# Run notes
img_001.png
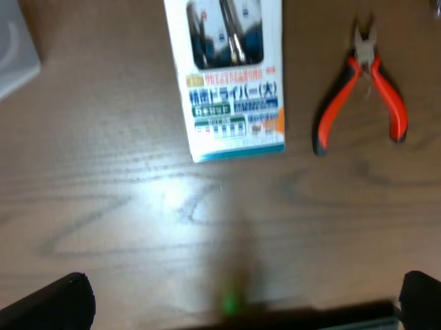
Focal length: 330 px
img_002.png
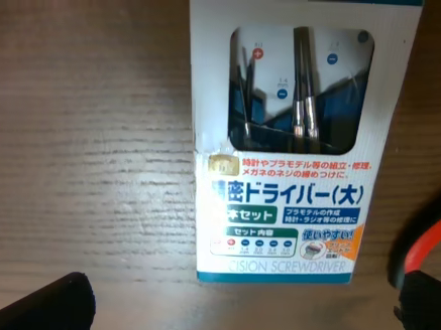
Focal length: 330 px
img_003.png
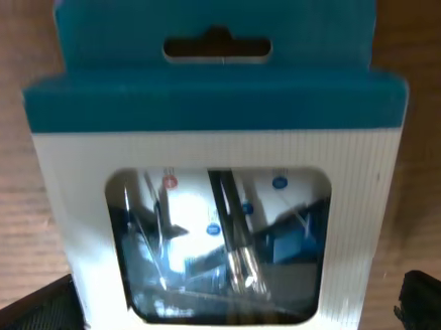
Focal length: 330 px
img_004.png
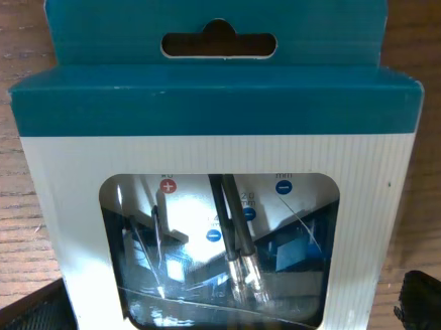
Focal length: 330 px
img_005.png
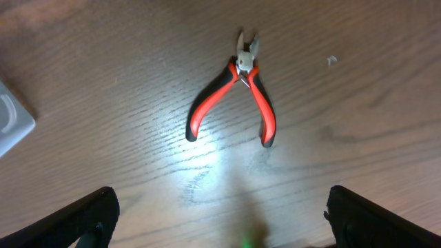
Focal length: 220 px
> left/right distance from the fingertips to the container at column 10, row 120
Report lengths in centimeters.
19.0 left
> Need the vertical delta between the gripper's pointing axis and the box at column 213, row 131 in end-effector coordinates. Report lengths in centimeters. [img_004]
5.4 up
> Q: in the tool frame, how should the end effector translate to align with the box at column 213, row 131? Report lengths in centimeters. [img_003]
0.5 left and 5.3 up
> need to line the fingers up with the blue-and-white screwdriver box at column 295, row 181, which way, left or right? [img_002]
right
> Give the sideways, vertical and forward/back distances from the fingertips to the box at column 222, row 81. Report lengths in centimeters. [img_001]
1.4 left, 3.8 up and 16.9 forward
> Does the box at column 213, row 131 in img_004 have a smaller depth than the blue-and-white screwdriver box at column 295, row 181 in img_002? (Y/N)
Y
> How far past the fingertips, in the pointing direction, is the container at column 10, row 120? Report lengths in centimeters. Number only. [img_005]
11.1
